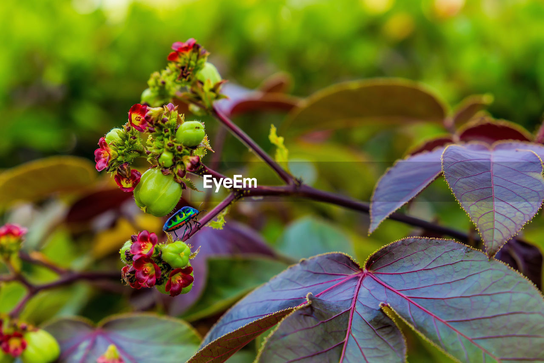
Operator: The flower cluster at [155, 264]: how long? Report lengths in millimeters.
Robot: 19 mm
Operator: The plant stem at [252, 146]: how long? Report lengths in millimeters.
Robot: 34 mm
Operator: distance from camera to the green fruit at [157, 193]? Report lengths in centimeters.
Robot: 12.9 cm
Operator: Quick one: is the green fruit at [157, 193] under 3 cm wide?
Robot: Yes
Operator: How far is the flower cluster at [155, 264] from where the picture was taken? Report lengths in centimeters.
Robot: 12.6 cm
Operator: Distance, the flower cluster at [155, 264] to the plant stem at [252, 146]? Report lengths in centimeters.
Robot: 5.0 cm
